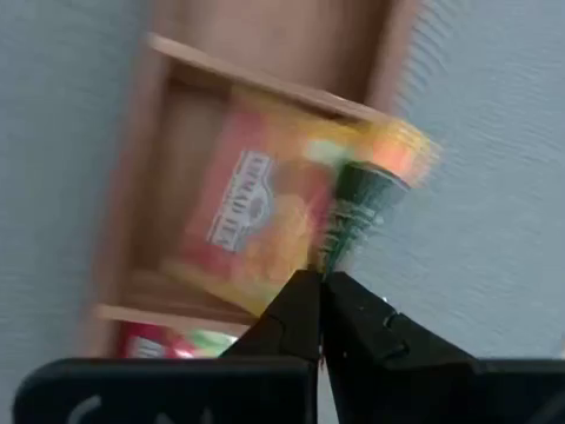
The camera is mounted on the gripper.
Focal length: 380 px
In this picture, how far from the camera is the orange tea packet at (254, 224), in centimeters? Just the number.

13.3

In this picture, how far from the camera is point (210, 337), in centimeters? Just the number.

13.5

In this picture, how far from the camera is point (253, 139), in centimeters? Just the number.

13.8

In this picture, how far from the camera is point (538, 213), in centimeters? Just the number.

21.0

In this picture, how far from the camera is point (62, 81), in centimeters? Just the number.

13.9

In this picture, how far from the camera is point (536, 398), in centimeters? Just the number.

3.8

